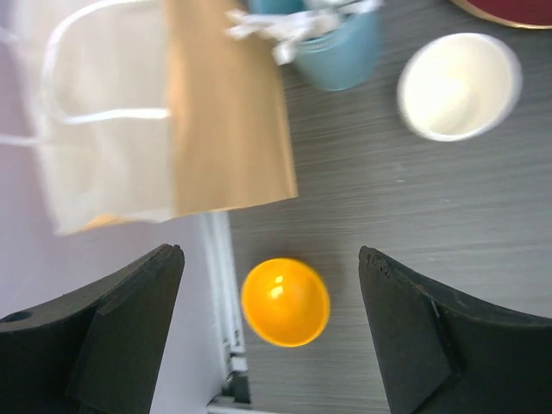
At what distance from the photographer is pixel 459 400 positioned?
0.073 m

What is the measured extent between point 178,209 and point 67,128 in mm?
111

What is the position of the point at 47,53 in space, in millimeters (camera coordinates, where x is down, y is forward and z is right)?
(-112, 241, -165)

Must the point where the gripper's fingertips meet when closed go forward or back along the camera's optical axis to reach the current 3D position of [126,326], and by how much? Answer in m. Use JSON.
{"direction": "back", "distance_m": 0.056}

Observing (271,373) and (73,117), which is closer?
(73,117)

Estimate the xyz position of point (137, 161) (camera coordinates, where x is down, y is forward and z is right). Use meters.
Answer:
(-0.031, 0.224, -0.092)

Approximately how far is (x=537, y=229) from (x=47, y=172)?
48.0 cm

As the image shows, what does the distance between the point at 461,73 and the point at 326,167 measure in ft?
0.593

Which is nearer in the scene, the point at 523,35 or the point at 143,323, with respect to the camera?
the point at 143,323

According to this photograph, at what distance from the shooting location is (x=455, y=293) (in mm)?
91

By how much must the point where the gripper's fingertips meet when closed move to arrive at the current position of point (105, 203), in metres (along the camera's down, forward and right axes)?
(-0.022, 0.081, -0.114)

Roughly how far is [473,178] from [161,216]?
13.79 inches

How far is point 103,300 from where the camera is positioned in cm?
8.4

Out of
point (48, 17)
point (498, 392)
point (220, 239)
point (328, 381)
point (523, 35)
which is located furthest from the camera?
point (220, 239)

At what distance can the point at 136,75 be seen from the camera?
0.728 feet

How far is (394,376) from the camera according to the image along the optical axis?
10.6 centimetres

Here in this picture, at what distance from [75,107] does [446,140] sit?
0.989 ft

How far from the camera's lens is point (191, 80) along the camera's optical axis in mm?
231

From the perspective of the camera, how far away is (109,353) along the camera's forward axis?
8.4cm

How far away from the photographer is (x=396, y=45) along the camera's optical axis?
0.406 metres

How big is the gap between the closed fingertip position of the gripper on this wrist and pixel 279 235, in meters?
0.324

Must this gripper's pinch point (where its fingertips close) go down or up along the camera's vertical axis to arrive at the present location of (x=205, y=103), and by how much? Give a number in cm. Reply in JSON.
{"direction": "up", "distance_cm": 9.6}

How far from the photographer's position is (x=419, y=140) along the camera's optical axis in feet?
1.329

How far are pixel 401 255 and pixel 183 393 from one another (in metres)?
0.362

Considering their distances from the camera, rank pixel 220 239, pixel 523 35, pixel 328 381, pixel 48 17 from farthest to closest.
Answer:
pixel 220 239
pixel 328 381
pixel 523 35
pixel 48 17

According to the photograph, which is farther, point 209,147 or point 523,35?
point 523,35

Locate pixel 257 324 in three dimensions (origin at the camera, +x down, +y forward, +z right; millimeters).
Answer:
(149, 434, -25)
